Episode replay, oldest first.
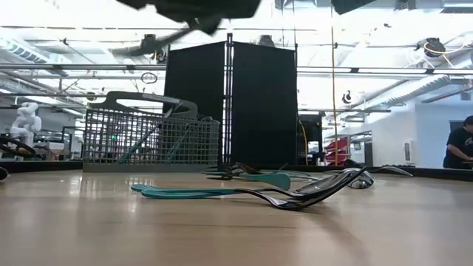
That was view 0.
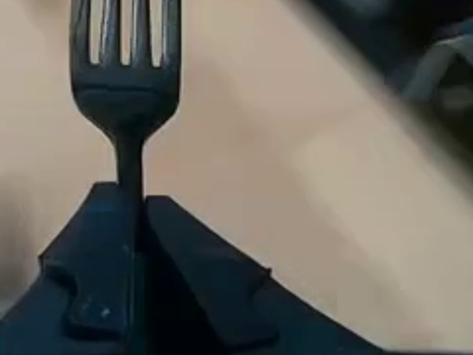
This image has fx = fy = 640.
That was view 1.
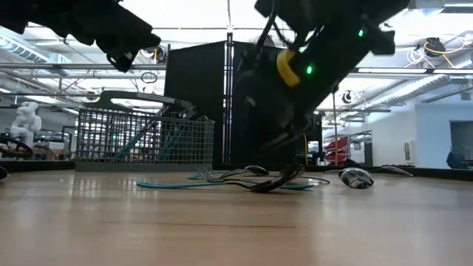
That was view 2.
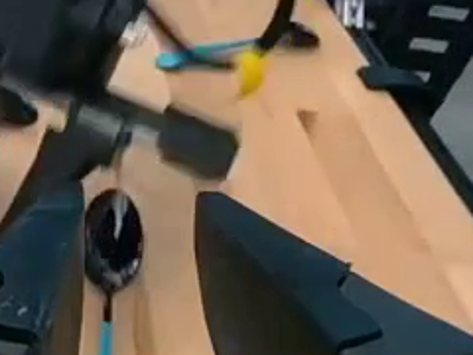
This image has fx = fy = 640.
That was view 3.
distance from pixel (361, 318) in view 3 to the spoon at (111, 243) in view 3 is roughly 0.26 metres
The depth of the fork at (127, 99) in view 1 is 0.11 metres.
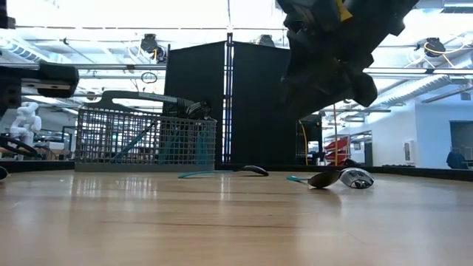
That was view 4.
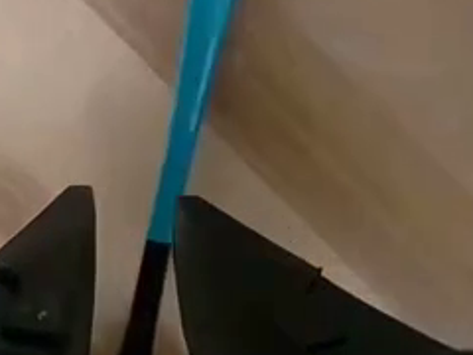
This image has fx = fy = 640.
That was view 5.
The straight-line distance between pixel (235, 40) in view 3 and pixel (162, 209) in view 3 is 0.22 metres.
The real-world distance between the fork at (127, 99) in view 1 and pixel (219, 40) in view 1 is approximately 0.15 metres.
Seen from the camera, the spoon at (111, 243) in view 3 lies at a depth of 0.32 metres.
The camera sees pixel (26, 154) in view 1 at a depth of 0.24 metres.
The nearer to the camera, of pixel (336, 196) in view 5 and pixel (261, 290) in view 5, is pixel (261, 290) in view 5.
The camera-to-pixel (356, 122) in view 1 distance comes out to 0.24 metres.
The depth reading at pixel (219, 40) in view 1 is 0.26 metres.
